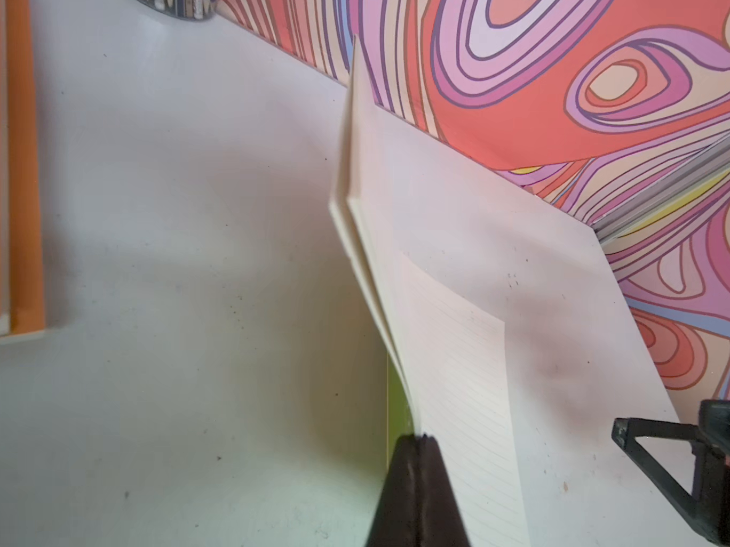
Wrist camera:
<question>Depth reading at point (540, 417)? Roughly is fine. Don't use digits.</question>
<answer>thirty-one centimetres</answer>
<question>Report the depth value at the table near (571, 367). Roughly is fine. Don't use digits.</question>
<answer>thirty-eight centimetres</answer>
<question>Guess how far point (532, 208) is from the lens. Roughly is fine. Don't use digits.</question>
<answer>fifty-two centimetres</answer>
<question>Need depth of point (173, 123) from the camera. Roughly is fine. Don't use digits.</question>
<answer>twenty-seven centimetres</answer>
<question>Which one is more in the foreground, point (461, 197) or point (267, 348)?</question>
<answer>point (267, 348)</answer>
<question>Is point (71, 169) nearer than 10 centimetres to the camera or not? True or false?</question>
<answer>false</answer>
<question>Checking: how far is point (71, 169) from the table near (571, 367)? Roughly is fine. Don't use digits.</question>
<answer>forty-five centimetres</answer>
